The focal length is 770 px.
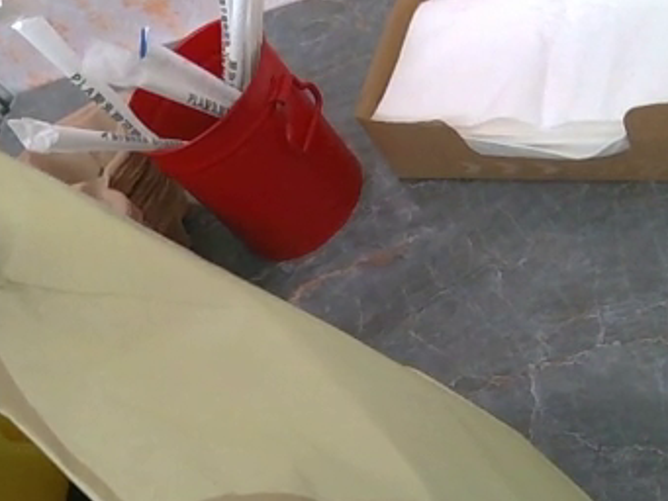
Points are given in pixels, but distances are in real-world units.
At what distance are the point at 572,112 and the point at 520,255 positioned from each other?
74mm

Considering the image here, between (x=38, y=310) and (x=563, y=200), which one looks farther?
(x=563, y=200)

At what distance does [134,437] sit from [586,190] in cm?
36.1

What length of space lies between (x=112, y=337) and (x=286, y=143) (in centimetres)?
33.6

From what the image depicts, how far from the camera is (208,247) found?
529mm

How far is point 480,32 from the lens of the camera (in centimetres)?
43.7

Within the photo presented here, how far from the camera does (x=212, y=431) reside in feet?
0.293

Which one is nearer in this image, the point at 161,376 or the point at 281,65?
the point at 161,376

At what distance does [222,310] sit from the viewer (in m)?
0.117

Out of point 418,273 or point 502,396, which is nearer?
point 502,396

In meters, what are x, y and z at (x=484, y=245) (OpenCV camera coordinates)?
(0.079, -0.002, 0.418)

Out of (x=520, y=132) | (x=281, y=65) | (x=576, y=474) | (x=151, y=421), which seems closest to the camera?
(x=151, y=421)

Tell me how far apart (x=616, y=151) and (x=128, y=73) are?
0.223m

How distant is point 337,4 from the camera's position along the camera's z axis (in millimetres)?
606

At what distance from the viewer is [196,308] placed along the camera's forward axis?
0.113 m

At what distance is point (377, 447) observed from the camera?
0.114 meters

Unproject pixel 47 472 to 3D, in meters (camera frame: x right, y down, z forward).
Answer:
(-0.067, 0.052, 0.171)

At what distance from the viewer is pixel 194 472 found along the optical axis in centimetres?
8.0

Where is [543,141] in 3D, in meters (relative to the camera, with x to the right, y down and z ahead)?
(0.100, -0.052, 0.385)

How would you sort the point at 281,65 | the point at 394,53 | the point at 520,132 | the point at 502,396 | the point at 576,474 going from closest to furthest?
1. the point at 576,474
2. the point at 502,396
3. the point at 520,132
4. the point at 281,65
5. the point at 394,53

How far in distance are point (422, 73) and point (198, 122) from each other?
138mm

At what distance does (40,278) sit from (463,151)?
34.3 centimetres

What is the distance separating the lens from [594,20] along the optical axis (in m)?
0.406
